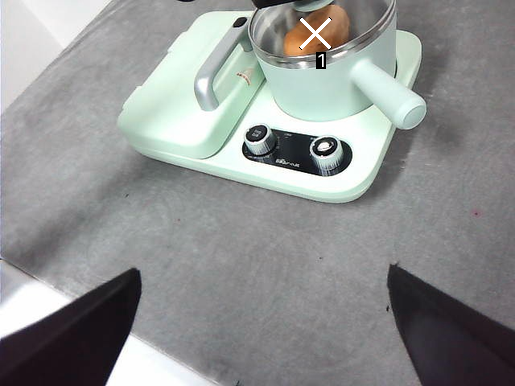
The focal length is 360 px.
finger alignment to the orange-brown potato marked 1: right by 2.1 in, then up by 3.5 in
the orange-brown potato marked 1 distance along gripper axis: 12.4 in
